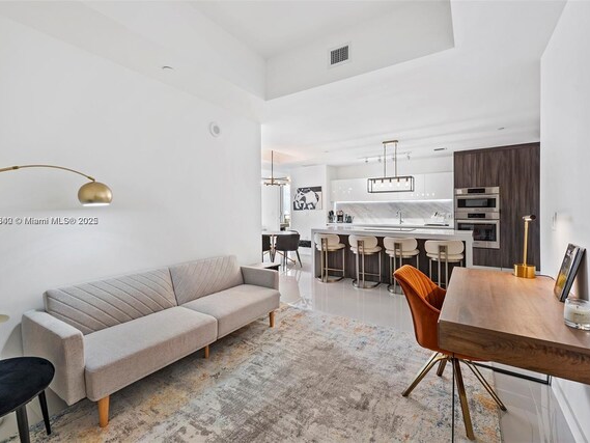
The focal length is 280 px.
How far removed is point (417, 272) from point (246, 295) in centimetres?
185

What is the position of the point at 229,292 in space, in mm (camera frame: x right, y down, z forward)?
(-767, 831, 3358)

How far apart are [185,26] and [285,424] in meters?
3.29

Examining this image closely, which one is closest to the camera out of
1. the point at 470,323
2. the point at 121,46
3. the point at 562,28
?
the point at 470,323

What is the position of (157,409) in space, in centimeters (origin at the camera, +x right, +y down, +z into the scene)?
(-99, 135, 206)

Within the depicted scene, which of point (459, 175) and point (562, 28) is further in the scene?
point (459, 175)

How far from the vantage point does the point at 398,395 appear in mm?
2155

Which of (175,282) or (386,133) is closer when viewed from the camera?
(175,282)

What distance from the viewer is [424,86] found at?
3220mm

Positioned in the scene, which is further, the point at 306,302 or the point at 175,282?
the point at 306,302

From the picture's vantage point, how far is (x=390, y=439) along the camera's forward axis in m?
1.77

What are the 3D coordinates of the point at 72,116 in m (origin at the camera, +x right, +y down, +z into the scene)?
(-1.88, -0.88, 2.42)

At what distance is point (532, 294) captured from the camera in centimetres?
184

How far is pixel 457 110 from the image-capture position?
4010 mm

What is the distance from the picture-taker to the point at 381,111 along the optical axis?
3.99 meters

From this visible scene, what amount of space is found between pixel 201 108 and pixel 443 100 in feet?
10.0

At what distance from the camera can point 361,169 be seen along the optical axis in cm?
848

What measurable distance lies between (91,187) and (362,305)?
354 cm

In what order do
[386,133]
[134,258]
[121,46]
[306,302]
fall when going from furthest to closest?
[386,133] → [306,302] → [134,258] → [121,46]

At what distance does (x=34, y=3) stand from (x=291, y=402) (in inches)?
131

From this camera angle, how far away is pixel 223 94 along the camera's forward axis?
3410 mm

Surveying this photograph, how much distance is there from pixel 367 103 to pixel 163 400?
12.4 feet

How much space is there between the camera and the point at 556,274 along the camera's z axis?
2187 millimetres
